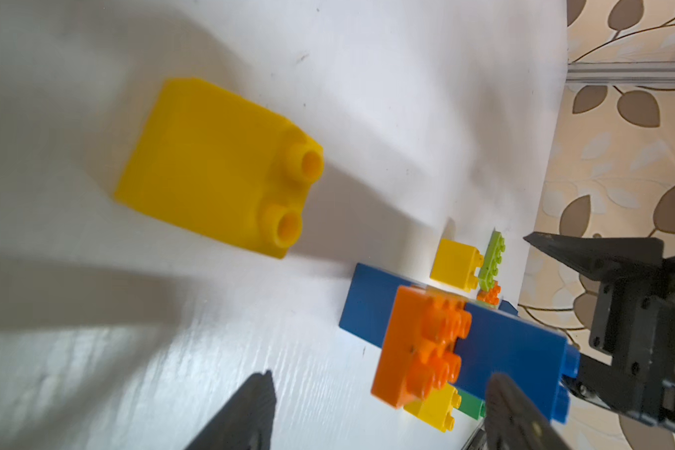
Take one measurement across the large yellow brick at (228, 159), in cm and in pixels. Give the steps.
Real size ≈ 3.2 cm
Opposite edges: (199, 234), (252, 102)
Size in the image = √((252 - 199)² + (234 - 102)²) = 142 px
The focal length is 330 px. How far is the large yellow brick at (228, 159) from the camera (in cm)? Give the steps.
Depth = focal length · real size / size in the image = 330 · 3.2 / 142 = 7.4 cm
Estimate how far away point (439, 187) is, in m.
0.243
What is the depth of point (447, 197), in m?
0.262
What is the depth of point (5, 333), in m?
0.067
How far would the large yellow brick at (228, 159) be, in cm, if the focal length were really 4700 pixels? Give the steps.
Depth = focal length · real size / size in the image = 4700 · 3.2 / 142 = 105.9 cm
